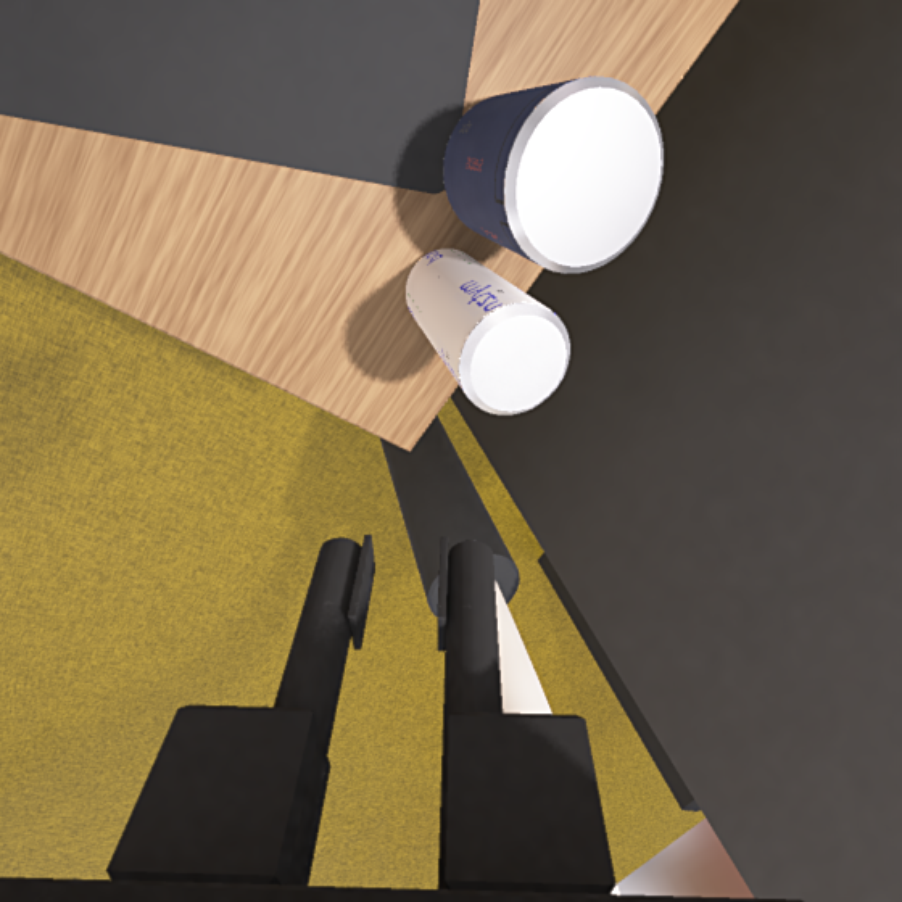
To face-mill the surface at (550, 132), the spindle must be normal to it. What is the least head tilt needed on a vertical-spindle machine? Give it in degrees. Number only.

0

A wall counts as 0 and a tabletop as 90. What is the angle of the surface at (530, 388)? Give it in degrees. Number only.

90

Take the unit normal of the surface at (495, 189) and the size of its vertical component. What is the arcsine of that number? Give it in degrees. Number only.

0

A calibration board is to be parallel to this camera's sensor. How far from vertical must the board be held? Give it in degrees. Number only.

55

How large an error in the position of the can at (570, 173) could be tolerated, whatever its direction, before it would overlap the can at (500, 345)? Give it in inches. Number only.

0.5

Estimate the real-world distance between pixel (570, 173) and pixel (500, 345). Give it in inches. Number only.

3.0

